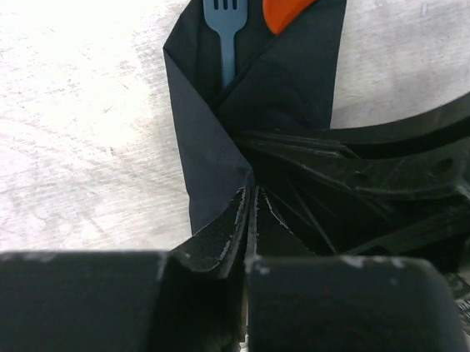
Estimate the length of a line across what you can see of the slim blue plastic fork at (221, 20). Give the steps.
Actual size: about 2.1 cm
Edges: (206, 20), (246, 20)
Size in the image = 246 - 206 = 40 px
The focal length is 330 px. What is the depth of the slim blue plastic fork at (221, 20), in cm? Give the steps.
Depth = focal length * actual size / size in the image = 330 * 2.1 / 40 = 17.3 cm
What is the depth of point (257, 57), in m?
0.177
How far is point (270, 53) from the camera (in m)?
0.176
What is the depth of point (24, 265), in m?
0.033
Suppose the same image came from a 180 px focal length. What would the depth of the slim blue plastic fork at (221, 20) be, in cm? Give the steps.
Depth = focal length * actual size / size in the image = 180 * 2.1 / 40 = 9.4 cm
